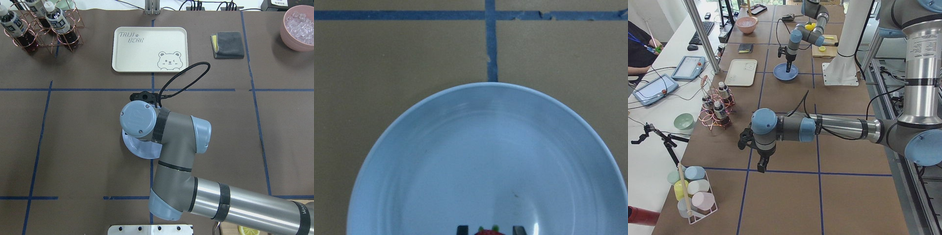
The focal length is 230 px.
Guess how far the plate at column 486, row 156 is from the lens. (in inches) 7.5 inches
Tell me the distance from the viewpoint to the surface at column 549, row 95. (in inches) 8.0 inches
Depth estimate for the surface at column 386, row 8, please. (in inches) 8.4 inches
please estimate depth for the surface at column 553, row 13
(in inches) 8.6 inches
What is the distance between the camera and the surface at column 571, row 105, in inches? 8.0 inches
Tell me how far into the scene the surface at column 535, row 147 sits, measured from the camera. (in inches) 7.6 inches
